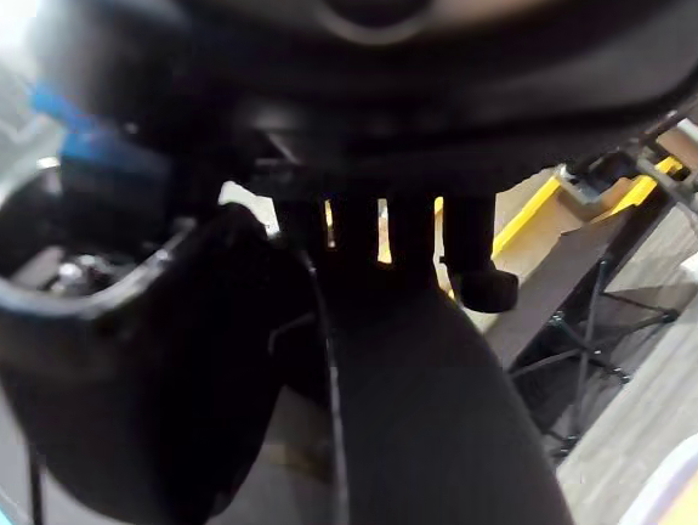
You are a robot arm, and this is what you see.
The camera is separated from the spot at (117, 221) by 53mm.
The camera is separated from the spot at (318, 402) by 68mm.
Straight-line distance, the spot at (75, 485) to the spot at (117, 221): 45mm.
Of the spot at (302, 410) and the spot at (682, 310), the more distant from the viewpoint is the spot at (682, 310).
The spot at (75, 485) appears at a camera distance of 60mm.
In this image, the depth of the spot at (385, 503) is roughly 45mm.
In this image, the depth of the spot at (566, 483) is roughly 1123mm.
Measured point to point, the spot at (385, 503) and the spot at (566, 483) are 1439mm apart.
